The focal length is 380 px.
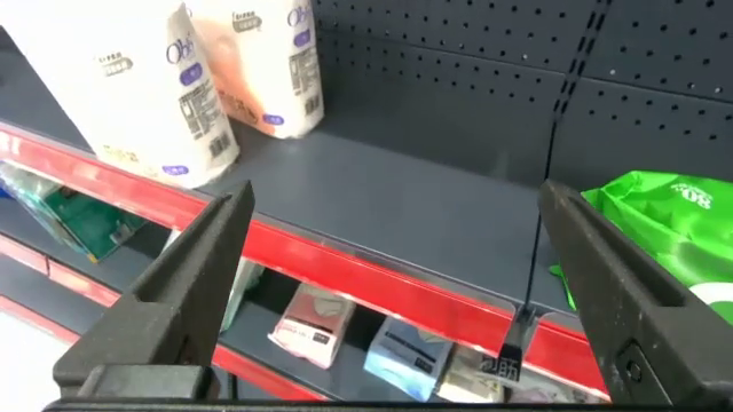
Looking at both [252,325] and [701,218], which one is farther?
[252,325]

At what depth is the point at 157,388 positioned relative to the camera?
2.38 inches

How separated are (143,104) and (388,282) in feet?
0.789

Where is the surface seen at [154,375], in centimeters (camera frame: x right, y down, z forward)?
(-3.5, 2.8, 6.2)

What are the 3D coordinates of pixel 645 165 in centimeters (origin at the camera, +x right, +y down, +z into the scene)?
(30.3, -4.6, 40.0)

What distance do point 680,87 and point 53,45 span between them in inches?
23.51

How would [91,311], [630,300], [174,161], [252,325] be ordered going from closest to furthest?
[630,300] < [174,161] < [252,325] < [91,311]

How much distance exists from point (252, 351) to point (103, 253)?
0.414m

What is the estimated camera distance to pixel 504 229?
33.4 cm

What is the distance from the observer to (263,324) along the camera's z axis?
2.300 ft

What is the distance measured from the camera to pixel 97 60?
10.75 inches

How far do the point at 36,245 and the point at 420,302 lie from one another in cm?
90.9

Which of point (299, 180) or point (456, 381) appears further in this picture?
point (456, 381)

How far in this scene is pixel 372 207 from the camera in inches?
13.78

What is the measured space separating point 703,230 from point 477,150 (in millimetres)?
242

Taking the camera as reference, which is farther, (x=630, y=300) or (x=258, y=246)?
(x=258, y=246)

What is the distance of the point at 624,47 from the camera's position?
0.408 meters

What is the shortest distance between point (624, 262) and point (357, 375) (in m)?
0.622

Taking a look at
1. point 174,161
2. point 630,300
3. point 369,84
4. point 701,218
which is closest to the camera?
point 630,300

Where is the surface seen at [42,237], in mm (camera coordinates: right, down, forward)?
(-712, 66, 823)

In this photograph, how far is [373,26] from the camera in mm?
489

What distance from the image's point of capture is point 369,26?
1.612 ft

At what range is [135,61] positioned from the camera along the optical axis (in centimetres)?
26.7
